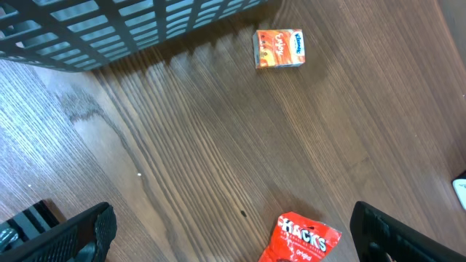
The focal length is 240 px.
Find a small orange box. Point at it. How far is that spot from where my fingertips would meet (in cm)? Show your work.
Where the fingertips would meet: at (230, 215), depth ≈ 9.5 cm
Small orange box: at (279, 44), depth ≈ 34.6 cm
Ahead = object depth - fingertip depth = 34.6 - 9.5 = 25.1 cm
Right of the fingertips ≈ 6.8 cm
Down from the fingertips ≈ -16.2 cm
Distance = sqrt(ahead^2 + right^2 + down^2) = sqrt(25.1^2 + 6.8^2 + (-16.2)^2) = 30.6 cm
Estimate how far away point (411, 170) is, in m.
0.437
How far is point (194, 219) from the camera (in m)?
0.351
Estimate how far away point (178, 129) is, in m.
0.343
